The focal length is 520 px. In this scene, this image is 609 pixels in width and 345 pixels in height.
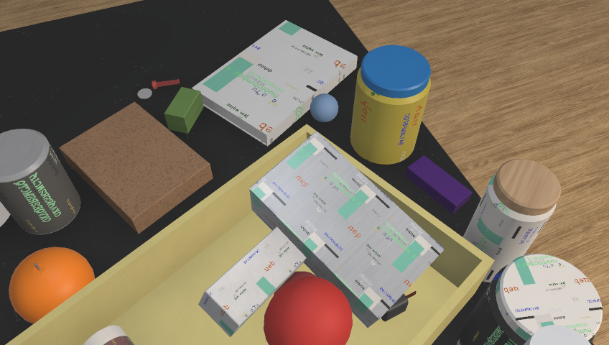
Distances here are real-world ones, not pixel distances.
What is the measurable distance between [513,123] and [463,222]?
107.3cm

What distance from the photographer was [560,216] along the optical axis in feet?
4.50

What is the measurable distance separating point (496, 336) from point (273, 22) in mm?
622

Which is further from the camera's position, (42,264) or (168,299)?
(168,299)

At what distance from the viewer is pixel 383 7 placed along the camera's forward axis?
6.386 feet

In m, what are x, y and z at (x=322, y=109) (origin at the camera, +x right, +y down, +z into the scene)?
(0.024, -0.085, 0.697)

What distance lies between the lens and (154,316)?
0.55 m

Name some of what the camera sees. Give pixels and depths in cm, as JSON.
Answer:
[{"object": "jar", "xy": [513, 211], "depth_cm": 47.5}, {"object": "can", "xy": [35, 183], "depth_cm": 54.6}, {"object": "bolt", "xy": [164, 83], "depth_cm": 76.2}, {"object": "book", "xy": [275, 80], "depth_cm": 74.4}]

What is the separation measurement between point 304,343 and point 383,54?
350mm

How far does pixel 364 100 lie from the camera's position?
0.61 metres

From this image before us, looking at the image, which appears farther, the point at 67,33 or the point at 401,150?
the point at 67,33

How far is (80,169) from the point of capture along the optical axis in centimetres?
63.3

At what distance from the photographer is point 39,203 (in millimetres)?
565

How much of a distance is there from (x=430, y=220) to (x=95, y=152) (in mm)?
416

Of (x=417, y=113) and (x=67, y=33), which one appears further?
(x=67, y=33)

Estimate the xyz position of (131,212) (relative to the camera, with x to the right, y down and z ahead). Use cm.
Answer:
(-19.9, 4.6, 59.4)

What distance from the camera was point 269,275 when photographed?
47.8cm

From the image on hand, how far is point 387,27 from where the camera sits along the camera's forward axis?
6.136 ft
